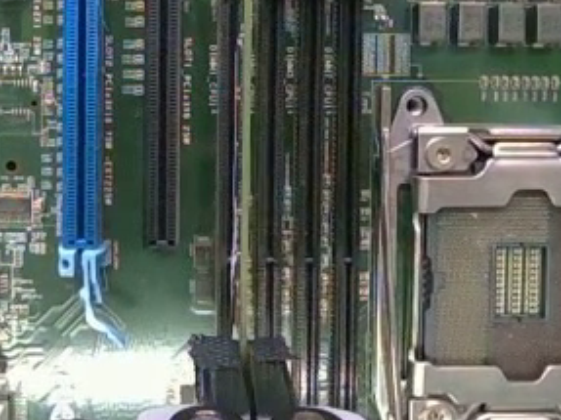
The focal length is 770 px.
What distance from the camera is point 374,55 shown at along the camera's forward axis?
0.672 feet

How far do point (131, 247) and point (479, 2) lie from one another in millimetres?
112

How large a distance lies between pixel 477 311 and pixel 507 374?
0.74 inches

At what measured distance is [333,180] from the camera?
0.206m

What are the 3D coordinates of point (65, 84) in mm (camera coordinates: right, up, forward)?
(-54, 32, 189)

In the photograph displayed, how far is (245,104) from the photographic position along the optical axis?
194mm

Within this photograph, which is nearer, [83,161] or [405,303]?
[83,161]

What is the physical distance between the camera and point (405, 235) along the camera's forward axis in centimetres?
21.1

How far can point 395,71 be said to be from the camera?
0.206 meters

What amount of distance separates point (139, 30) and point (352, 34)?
0.056m

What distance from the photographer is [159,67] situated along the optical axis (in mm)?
196

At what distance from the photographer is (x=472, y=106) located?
21.0 cm

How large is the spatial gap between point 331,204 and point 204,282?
0.130 feet

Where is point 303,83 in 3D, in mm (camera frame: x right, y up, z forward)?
(6, 34, 202)

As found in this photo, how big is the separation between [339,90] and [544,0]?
0.061 meters

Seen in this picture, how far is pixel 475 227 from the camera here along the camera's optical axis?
0.211 m

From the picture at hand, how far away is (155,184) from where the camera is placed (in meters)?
0.199

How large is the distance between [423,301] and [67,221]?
0.314 ft

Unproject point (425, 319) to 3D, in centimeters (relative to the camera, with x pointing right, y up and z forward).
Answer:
(3.8, -2.8, 21.3)
